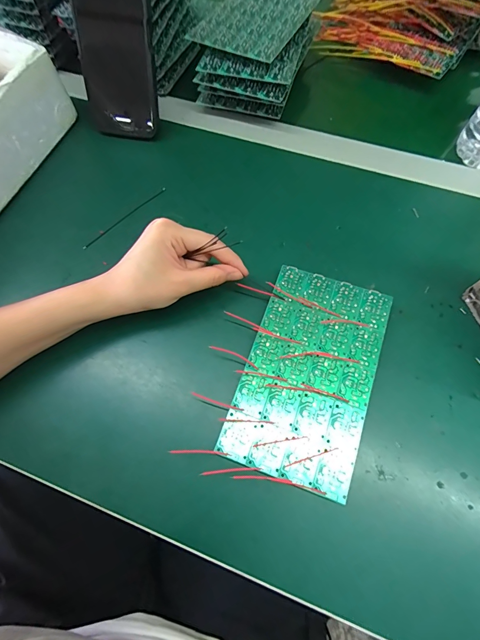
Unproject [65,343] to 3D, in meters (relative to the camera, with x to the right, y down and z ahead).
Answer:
(-0.160, 0.022, 0.306)

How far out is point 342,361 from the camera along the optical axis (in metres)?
0.280

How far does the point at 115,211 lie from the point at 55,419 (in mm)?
217

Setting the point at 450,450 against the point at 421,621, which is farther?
the point at 450,450

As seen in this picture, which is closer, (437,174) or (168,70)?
(437,174)

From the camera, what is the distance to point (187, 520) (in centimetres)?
25.9

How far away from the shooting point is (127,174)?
1.243 feet

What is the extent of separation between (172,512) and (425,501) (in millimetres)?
194

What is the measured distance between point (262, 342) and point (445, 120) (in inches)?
19.15

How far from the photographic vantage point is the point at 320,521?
252 millimetres

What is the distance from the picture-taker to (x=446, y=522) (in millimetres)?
248

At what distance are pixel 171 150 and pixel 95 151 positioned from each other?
0.096 meters

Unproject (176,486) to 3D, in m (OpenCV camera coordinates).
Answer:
(-0.051, 0.134, 0.269)

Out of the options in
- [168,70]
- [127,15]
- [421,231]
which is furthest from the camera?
[127,15]

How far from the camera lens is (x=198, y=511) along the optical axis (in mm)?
261

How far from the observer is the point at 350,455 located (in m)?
0.253

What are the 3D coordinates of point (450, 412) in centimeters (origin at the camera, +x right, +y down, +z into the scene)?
(17.3, 7.6, 27.5)

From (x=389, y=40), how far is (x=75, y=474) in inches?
23.59

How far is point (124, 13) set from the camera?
45.8cm

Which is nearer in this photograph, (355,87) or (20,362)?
(20,362)

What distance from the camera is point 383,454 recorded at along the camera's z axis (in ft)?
0.864

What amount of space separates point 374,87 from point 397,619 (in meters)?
0.597

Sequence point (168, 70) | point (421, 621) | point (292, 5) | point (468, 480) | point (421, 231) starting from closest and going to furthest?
1. point (421, 621)
2. point (468, 480)
3. point (421, 231)
4. point (292, 5)
5. point (168, 70)
